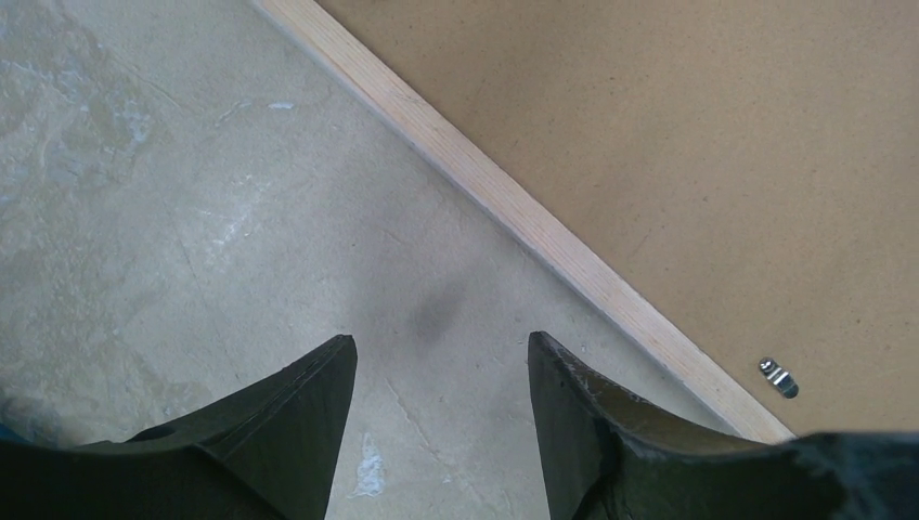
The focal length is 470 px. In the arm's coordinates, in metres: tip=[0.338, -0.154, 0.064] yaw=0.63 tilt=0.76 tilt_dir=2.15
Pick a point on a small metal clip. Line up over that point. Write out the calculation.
Small metal clip: pixel (776, 374)
Where the gripper would land: (442, 314)
Gap right in the image ≈ 0.152 m
Gap up in the image ≈ -0.029 m
Image right, in the arm's axes = (cos(yaw), sin(yaw)) = (cos(0.63), sin(0.63)) = (0.808, 0.589)
Image up, in the arm's axes = (-sin(yaw), cos(yaw)) = (-0.589, 0.808)
Move = gap right · image right + gap up · image up = 0.152 · (0.808, 0.589) + (-0.029) · (-0.589, 0.808) = (0.140, 0.066) m
New position = tip + move = (0.338, -0.154) + (0.140, 0.066) = (0.478, -0.088) m
Length of the move = √(0.140² + 0.066²) = 0.155 m
Already lined up (within 0.02 m)? 0.155 ≥ 0.02, so no
